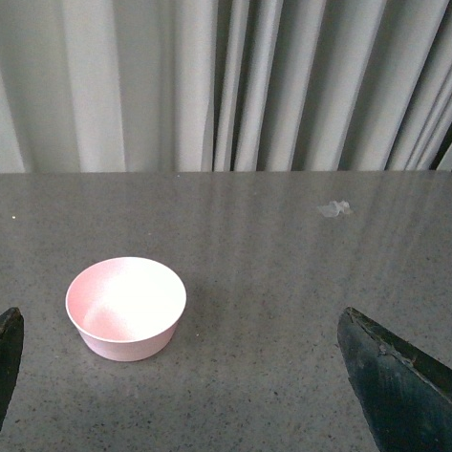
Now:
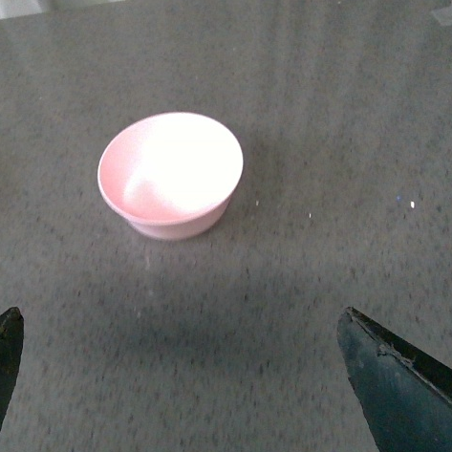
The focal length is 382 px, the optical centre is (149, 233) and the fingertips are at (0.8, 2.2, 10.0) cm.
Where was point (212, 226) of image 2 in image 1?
[159, 351]
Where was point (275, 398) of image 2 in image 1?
out of view
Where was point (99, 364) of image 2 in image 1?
out of view
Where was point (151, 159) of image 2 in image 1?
[111, 289]
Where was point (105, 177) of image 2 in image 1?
[71, 302]
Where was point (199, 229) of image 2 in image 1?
[148, 354]
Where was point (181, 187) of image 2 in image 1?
[135, 315]
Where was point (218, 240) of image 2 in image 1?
[164, 364]
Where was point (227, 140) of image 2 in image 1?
[174, 282]
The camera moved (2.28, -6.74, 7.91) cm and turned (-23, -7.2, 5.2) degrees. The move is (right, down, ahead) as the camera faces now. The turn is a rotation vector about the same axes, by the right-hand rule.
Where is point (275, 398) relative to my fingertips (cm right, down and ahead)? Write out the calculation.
Match in image 1: out of view, so can't triangulate
Depth ≈ 23.9 cm
Right of the camera = (x − centre x) × depth ÷ focal length = (275 − 149) × 23.9 ÷ 382 = 7.9 cm
Down from the camera = (y − centre y) × depth ÷ focal length = (398 − 233) × 23.9 ÷ 382 = 10.3 cm
From the fingertips = (right, down, depth) − fingertips = (7.9, 10.3, 23.9) − (0.8, 2.2, 10.0) = (7.1, 8.1, 13.9) cm
Between the fingers? no
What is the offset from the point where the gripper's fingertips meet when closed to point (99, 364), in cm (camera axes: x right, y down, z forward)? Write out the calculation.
Match in image 1: out of view, so can't triangulate
Depth ≈ 26.8 cm
Right of the camera = (x − centre x) × depth ÷ focal length = (99 − 149) × 26.8 ÷ 382 = -3.5 cm
Down from the camera = (y − centre y) × depth ÷ focal length = (364 − 233) × 26.8 ÷ 382 = 9.2 cm
From the fingertips = (right, down, depth) − fingertips = (-3.5, 9.2, 26.8) − (0.8, 2.2, 10.0) = (-4.3, 7.0, 16.8) cm
Between the fingers? no
